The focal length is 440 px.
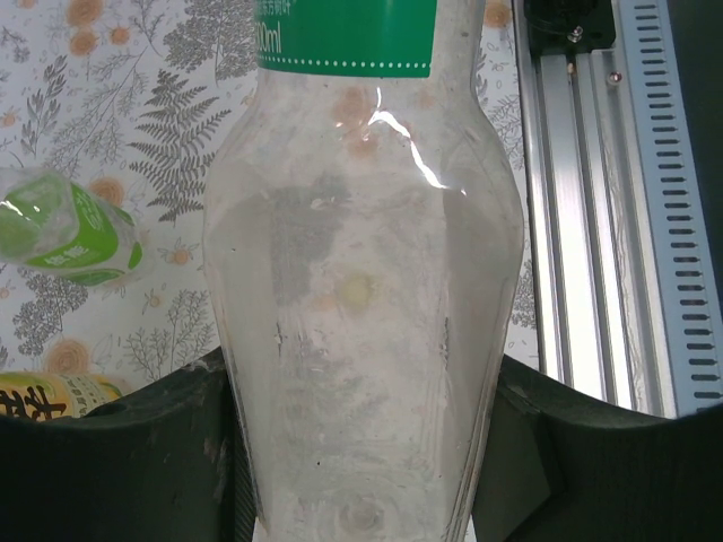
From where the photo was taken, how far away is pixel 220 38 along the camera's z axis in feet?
1.399

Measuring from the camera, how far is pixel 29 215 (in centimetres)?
26.1

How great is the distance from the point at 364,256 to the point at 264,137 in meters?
0.027

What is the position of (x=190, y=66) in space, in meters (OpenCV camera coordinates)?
(-0.160, -0.198, 0.422)

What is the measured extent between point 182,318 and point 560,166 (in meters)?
0.336

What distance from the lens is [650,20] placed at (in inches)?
15.21

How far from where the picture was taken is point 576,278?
1.118 ft

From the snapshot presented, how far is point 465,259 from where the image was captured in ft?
0.243

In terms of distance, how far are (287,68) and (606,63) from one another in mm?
413

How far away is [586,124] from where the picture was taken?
37.0 cm

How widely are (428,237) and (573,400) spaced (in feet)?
0.137

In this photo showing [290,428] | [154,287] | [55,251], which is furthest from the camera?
[154,287]

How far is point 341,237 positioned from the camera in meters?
0.071

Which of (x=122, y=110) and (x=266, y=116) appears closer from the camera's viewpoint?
(x=266, y=116)

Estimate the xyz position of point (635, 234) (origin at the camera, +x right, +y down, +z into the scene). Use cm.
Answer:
(21.8, -3.0, 34.4)

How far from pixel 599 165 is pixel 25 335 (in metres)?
0.502

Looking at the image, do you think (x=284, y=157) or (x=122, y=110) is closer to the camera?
(x=284, y=157)

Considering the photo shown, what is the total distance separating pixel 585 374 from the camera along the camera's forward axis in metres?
0.324

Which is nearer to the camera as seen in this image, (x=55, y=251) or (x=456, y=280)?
(x=456, y=280)

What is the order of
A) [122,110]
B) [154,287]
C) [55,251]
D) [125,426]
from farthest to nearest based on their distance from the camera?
1. [122,110]
2. [154,287]
3. [55,251]
4. [125,426]

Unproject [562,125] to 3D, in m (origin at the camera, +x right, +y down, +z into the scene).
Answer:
(0.173, -0.124, 0.372)

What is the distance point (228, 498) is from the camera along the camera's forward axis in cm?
9.3

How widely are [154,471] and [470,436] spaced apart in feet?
0.188
